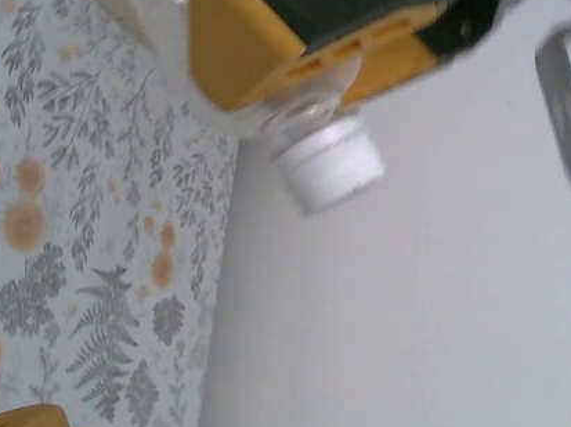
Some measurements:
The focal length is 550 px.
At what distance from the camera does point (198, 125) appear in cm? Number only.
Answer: 71.2
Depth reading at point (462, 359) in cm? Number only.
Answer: 65.5
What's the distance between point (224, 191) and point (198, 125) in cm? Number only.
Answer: 10.6
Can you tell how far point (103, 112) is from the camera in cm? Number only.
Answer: 55.5
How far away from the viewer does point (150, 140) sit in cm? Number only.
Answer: 62.3
